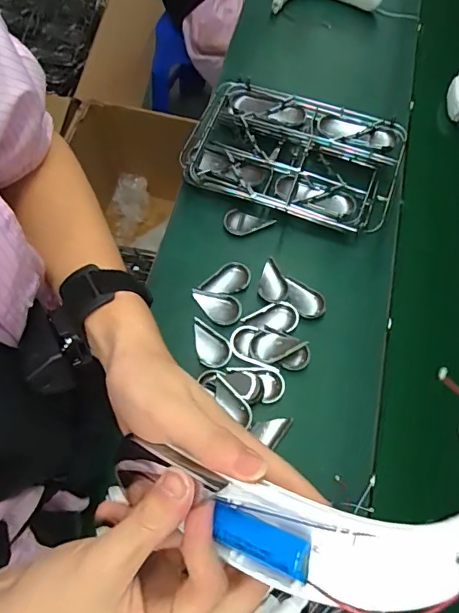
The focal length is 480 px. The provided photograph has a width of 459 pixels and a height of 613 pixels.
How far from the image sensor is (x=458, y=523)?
0.232 m

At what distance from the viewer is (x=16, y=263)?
27.5 centimetres

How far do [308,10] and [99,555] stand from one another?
3.832ft

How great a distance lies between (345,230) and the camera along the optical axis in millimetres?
808

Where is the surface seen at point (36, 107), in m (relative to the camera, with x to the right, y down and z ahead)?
(-0.127, -0.131, 0.317)

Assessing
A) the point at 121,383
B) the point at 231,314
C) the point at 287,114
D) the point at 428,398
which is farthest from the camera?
the point at 428,398

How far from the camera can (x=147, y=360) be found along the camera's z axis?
281 millimetres

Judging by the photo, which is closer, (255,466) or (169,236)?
(255,466)

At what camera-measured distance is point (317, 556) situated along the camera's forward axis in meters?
0.243

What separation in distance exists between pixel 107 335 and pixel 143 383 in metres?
0.060

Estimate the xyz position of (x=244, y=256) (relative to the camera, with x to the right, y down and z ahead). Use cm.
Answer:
(2.6, -8.3, 79.5)

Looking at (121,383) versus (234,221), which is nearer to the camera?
(121,383)

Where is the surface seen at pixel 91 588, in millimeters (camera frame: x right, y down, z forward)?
(-66, 134, 229)

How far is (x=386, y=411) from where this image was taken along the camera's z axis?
111.3 cm

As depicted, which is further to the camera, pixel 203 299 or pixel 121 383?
pixel 203 299

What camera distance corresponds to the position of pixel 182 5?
1.288 meters

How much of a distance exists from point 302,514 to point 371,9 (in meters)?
1.159

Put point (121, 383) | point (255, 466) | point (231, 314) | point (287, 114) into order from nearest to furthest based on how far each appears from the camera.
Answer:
point (255, 466), point (121, 383), point (231, 314), point (287, 114)

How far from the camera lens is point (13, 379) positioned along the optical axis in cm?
31.8

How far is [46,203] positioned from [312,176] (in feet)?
1.793

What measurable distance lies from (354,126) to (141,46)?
1.115m

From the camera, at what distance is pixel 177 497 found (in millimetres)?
235

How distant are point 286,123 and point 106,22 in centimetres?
111.5
